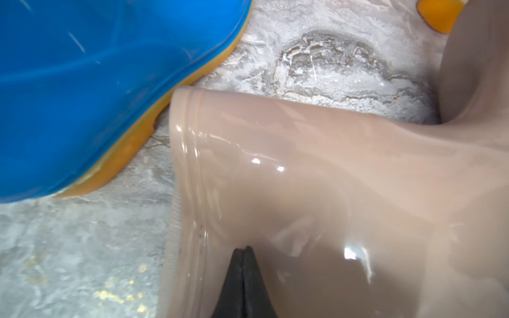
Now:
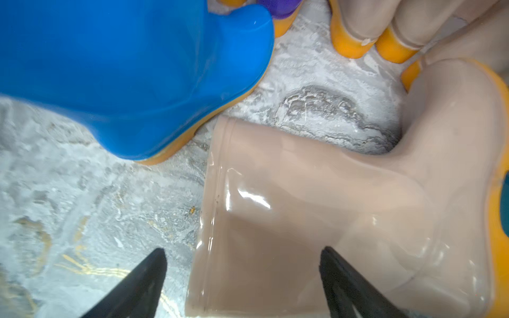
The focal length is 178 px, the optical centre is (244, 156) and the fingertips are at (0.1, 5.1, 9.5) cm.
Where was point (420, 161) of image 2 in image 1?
out of view
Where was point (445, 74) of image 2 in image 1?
out of view
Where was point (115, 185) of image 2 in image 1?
[23, 244]
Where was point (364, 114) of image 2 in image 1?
[386, 60]
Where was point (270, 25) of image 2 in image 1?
out of view
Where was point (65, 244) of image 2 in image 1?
out of view
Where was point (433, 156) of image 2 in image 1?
out of view
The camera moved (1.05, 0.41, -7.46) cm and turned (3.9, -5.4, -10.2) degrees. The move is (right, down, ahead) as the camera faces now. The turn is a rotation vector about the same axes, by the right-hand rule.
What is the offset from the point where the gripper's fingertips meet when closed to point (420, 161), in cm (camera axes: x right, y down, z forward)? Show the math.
Match in image 1: out of view, so can't triangulate
Depth by eye ~ 15.9 cm
Right of the camera = (x - centre x) * depth / focal length = (420 - 244) * 15.9 / 178 = 15.7 cm
Down from the camera = (y - centre y) * depth / focal length = (161 - 156) * 15.9 / 178 = 0.4 cm
Offset = (right, down, depth) - fingertips = (15.7, 0.4, 15.9) - (0.1, 5.1, 9.5) = (15.6, -4.7, 6.4) cm
Is that point where the fingertips would close? no
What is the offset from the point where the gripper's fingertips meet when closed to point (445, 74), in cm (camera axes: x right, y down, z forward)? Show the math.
Match in image 1: out of view, so can't triangulate
Depth by eye ~ 18.5 cm
Right of the camera ~ 21.0 cm
Down from the camera ~ -8.0 cm
Offset = (right, down, depth) - fingertips = (21.0, -8.0, 18.5) - (0.1, 5.1, 9.5) = (20.9, -13.1, 9.0) cm
Is that point where the fingertips would close? no
